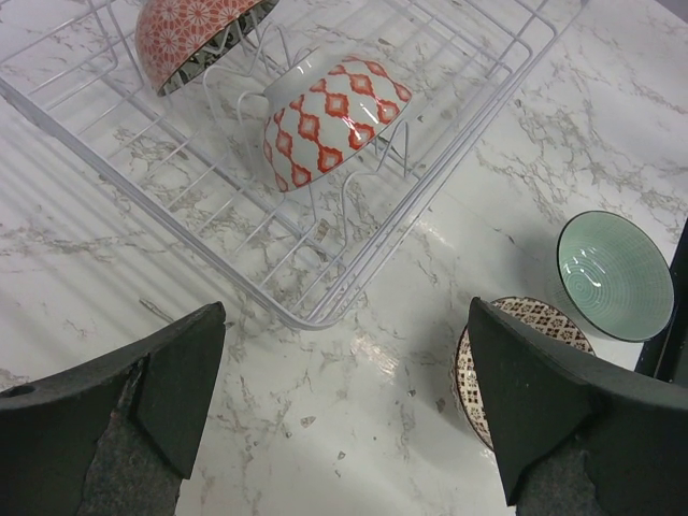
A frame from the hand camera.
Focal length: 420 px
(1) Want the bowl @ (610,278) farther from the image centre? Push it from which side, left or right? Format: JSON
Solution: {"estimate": "left"}
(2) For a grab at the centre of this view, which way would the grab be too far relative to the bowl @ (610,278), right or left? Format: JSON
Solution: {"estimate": "left"}
